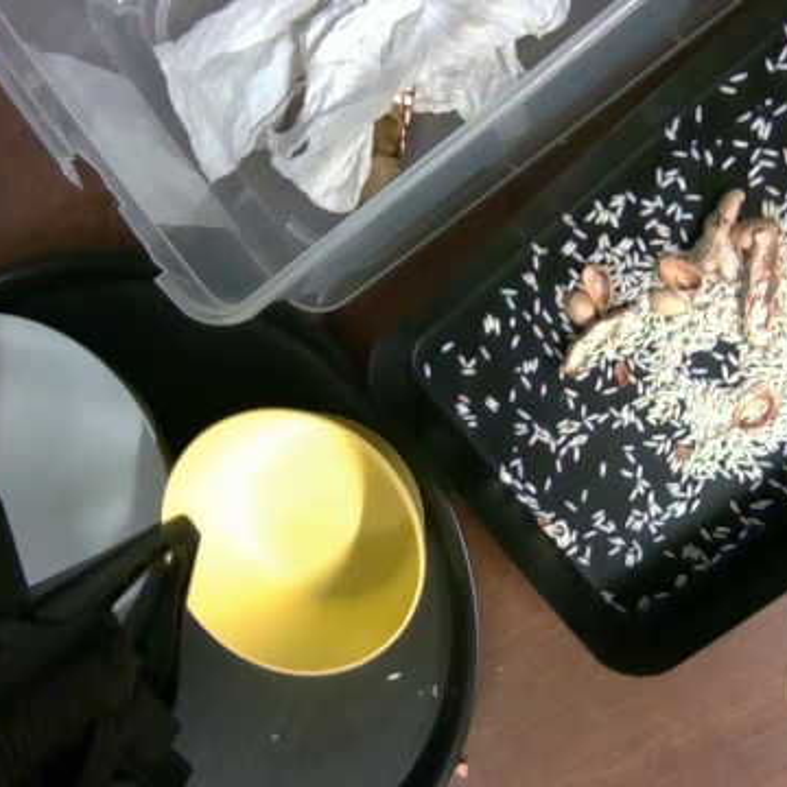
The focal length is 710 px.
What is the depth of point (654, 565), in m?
0.329
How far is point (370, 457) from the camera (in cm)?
30.1
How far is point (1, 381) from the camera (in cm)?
36.5
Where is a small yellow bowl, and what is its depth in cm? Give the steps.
Position in the image: (296, 492)
Edges: (294, 412), (294, 674)
Apparent span = 674 - 412 = 262 px
Actual span ≈ 11.6 cm
Depth = focal length × actual span / apparent span = 710 × 11.6 / 262 = 31.4 cm
